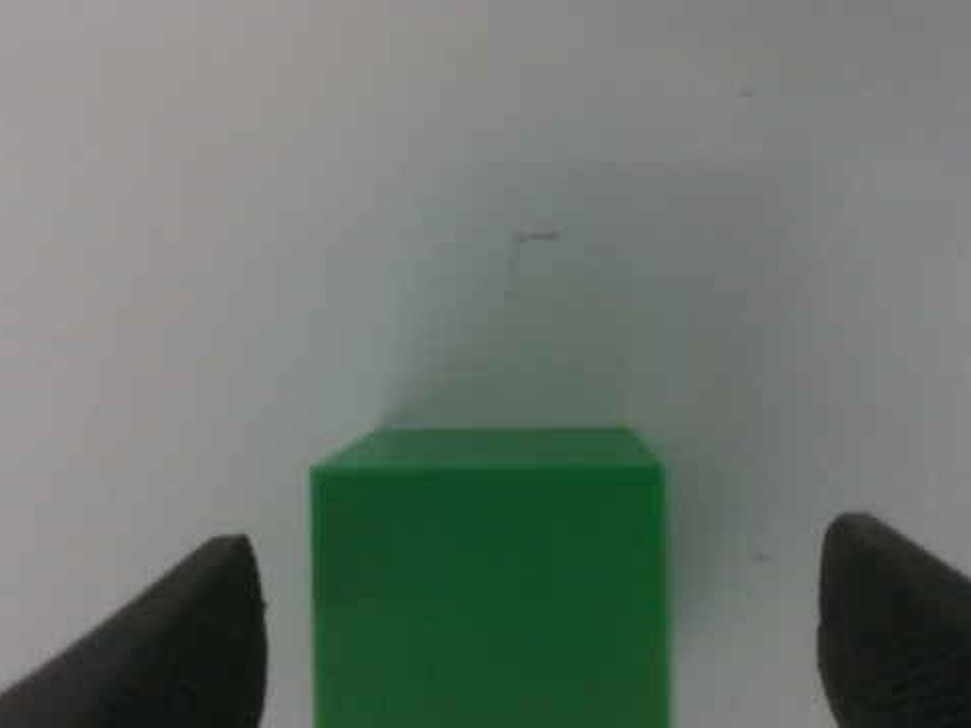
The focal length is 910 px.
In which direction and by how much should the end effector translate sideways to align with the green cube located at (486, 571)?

left by 0.009 meters

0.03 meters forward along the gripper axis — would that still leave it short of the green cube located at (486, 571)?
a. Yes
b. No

b

